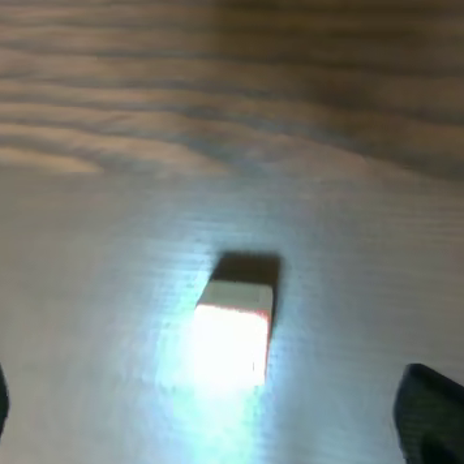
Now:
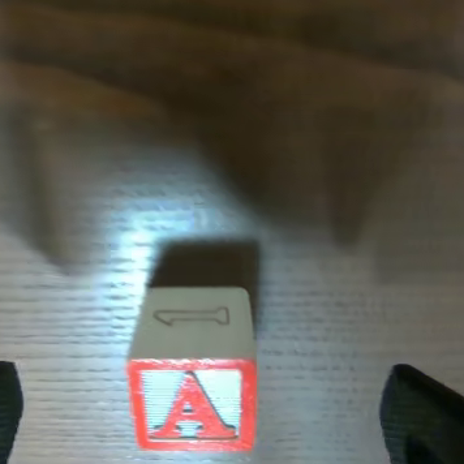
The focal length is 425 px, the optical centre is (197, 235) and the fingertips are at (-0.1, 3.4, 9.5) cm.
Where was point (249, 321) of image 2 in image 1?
[270, 309]
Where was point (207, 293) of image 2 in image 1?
[246, 287]
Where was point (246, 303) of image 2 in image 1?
[271, 297]
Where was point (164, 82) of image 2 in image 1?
[234, 156]
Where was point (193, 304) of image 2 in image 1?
[236, 294]
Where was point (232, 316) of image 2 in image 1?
[259, 296]
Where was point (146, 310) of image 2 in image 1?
[206, 295]
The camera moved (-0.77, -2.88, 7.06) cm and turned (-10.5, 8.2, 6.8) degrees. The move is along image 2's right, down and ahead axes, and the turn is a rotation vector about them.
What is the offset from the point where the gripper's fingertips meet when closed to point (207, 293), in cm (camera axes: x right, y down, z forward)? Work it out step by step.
Match in image 1: (246, 287)
Lens distortion: small
Without the rotation = (246, 287) rotated by (10.5, -8.2, -6.8) degrees = (186, 206)
Parallax in y = 206 - 293 = -87 px
Pixels from centre = 206 - 235 = -29 px
Depth = (focal length * move down - pixels from centre * move ahead) / parallax = (425 * (-2.88) - (-29) * 7.06) / (-87) = (-1224 - (-204.74)) / (-87) = -1019.26 / (-87) = 11.7 cm
Right of the camera = (x - centre x) * depth / focal length = (207 - 197) * 11.7 / 425 = 0.3 cm
Down from the camera = (y - centre y) * depth / focal length = (293 - 235) * 11.7 / 425 = 1.6 cm
Offset = (right, down, depth) - fingertips = (0.3, 1.6, 11.7) - (-0.1, 3.4, 9.5) = (0.4, -1.8, 2.2) cm
Between the fingers? no
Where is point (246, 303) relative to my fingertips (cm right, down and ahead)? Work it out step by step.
Match in image 1: (271, 297)
Lens distortion: small
Without the rotation = (271, 297) rotated by (10.5, -8.2, -6.8) degrees = (211, 213)
Parallax in y = 213 - 303 = -90 px
Pixels from centre = 213 - 235 = -22 px
Depth = (focal length * move down - pixels from centre * move ahead) / parallax = (425 * (-2.88) - (-22) * 7.06) / (-90) = (-1224 - (-155.32)) / (-90) = -1068.68 / (-90) = 11.9 cm
Right of the camera = (x - centre x) * depth / focal length = (246 - 197) * 11.9 / 425 = 1.4 cm
Down from the camera = (y - centre y) * depth / focal length = (303 - 235) * 11.9 / 425 = 1.9 cm
Offset = (right, down, depth) - fingertips = (1.4, 1.9, 11.9) - (-0.1, 3.4, 9.5) = (1.5, -1.5, 2.4) cm
Between the fingers? no
